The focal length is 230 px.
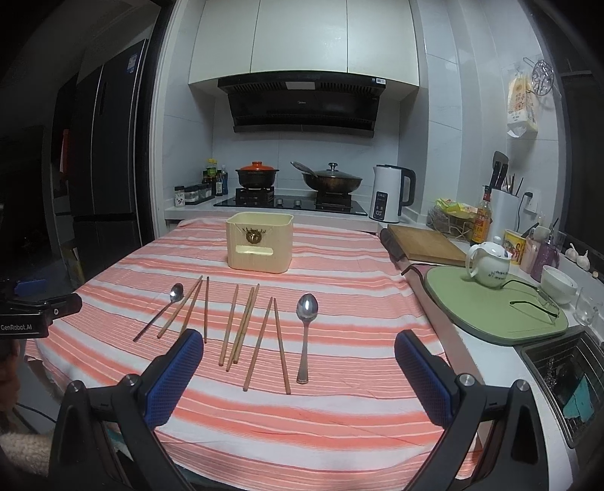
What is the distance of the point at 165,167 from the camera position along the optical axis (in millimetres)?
962

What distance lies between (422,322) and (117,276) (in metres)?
0.751

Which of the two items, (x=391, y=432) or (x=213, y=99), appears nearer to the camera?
(x=391, y=432)

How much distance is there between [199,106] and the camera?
1121 millimetres

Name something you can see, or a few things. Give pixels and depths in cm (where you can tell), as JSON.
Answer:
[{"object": "box", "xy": [259, 241], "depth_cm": 55.4}, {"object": "green mat", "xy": [491, 313], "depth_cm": 30.0}, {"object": "wooden cutting board", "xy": [424, 243], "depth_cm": 63.3}, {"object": "chopsticks", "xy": [240, 327], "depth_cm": 37.7}, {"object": "sink", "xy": [567, 382]}, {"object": "white teapot", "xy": [486, 265], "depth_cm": 37.4}]

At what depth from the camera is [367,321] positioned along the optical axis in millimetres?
414

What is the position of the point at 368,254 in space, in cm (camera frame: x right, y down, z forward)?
(22.1, -2.1, 70.5)

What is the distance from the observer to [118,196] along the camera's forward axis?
970 mm

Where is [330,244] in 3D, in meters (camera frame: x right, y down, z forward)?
(0.112, -0.055, 0.793)

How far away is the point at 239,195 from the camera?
3.938 ft

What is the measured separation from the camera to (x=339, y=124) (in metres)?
1.209

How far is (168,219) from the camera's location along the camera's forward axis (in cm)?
104.6

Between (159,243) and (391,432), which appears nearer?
(391,432)

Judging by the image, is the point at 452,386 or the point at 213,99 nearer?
the point at 452,386

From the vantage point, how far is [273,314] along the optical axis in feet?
1.403

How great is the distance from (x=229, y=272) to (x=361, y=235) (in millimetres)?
554

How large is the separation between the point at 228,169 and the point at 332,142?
2.387ft

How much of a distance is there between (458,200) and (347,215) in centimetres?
57.0
